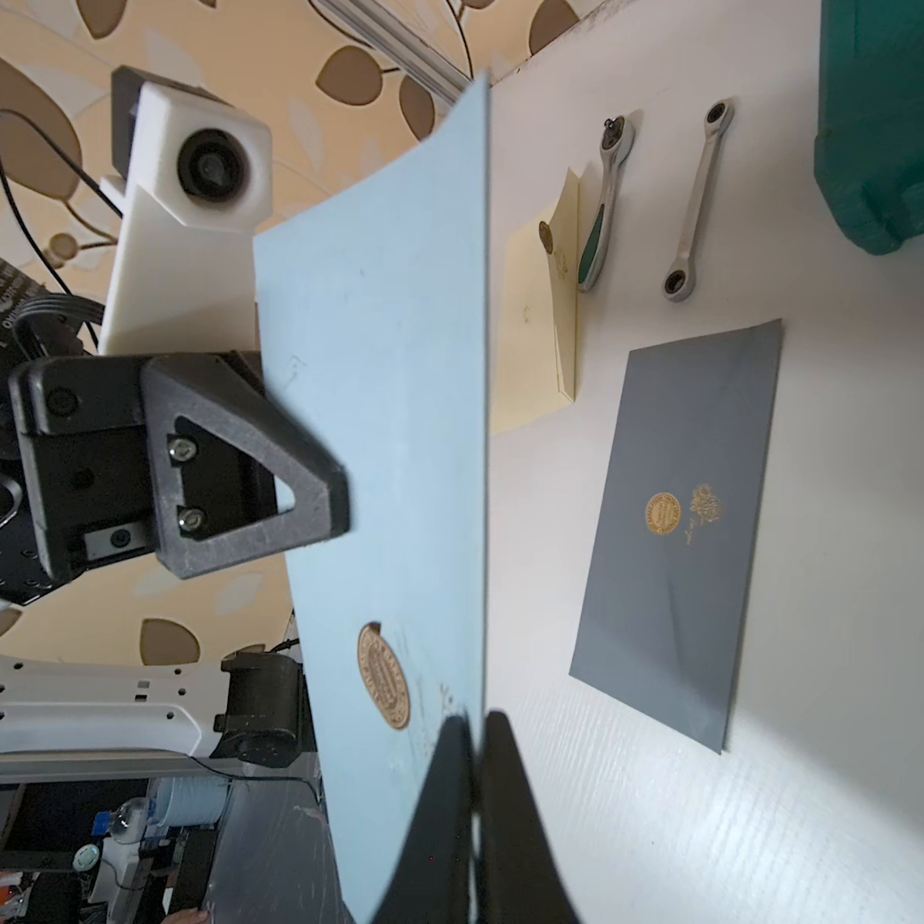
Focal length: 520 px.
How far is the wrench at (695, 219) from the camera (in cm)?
35.8
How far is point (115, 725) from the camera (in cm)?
41.8
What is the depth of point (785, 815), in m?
0.23
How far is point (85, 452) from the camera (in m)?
0.18
